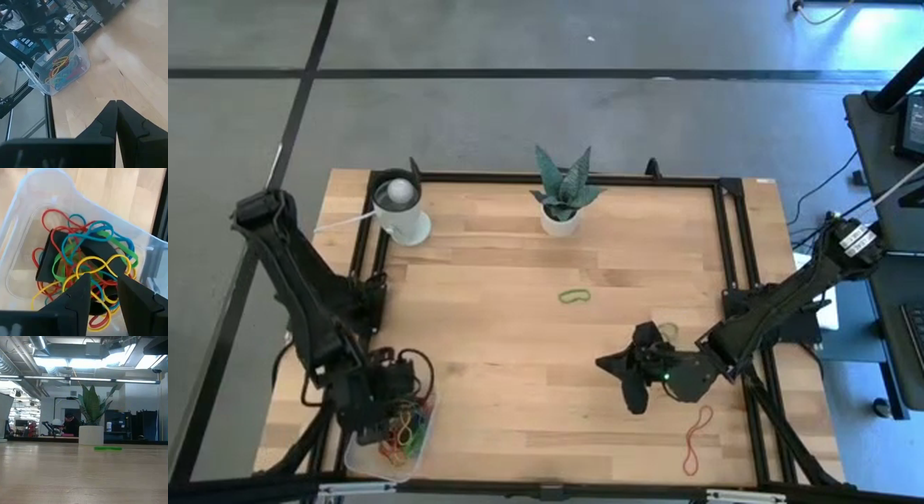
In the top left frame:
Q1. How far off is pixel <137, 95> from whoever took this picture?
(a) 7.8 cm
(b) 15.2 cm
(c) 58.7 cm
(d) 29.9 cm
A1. (d) 29.9 cm

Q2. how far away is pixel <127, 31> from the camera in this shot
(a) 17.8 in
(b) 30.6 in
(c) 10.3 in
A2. (a) 17.8 in

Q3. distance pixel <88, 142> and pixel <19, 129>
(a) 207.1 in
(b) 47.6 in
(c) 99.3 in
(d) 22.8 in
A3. (c) 99.3 in

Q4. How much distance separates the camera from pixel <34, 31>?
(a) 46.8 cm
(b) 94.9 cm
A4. (a) 46.8 cm

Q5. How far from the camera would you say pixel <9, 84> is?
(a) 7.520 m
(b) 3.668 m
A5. (b) 3.668 m

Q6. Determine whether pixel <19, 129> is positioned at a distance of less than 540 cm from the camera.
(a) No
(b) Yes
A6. (b) Yes

